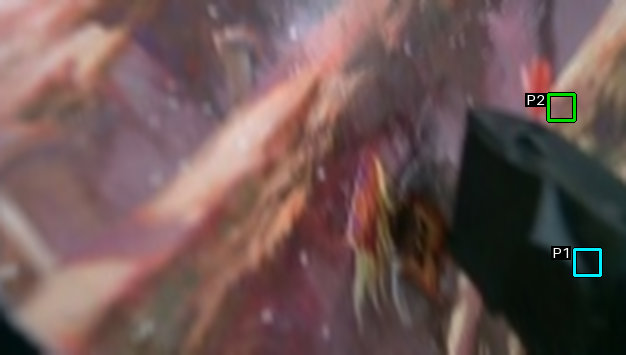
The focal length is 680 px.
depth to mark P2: 13 cm
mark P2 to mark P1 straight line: 6 cm
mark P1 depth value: 7 cm
